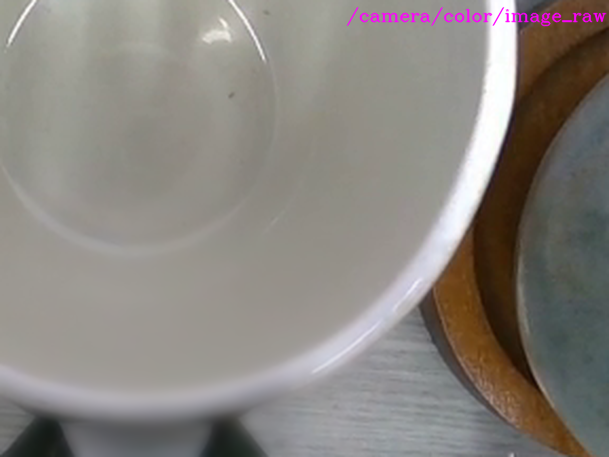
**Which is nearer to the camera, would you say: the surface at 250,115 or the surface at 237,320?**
Looking at the surface at 250,115 and the surface at 237,320, the camera sits closer to the surface at 237,320.

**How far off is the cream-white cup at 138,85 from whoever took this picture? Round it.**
The picture puts the cream-white cup at 138,85 at a depth of 16 cm.

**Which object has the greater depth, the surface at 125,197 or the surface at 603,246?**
Between the surface at 603,246 and the surface at 125,197, the one that lies farther from the camera is the surface at 125,197.

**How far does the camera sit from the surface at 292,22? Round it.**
Seen from the camera, the surface at 292,22 lies at a depth of 14 cm.

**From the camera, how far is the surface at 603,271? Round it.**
The distance between the lens and the surface at 603,271 is 14 cm.

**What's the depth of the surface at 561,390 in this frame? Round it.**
The surface at 561,390 is at a depth of 15 cm.

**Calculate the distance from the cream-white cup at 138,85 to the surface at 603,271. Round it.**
distance from the cream-white cup at 138,85 to the surface at 603,271 is roughly 9 cm

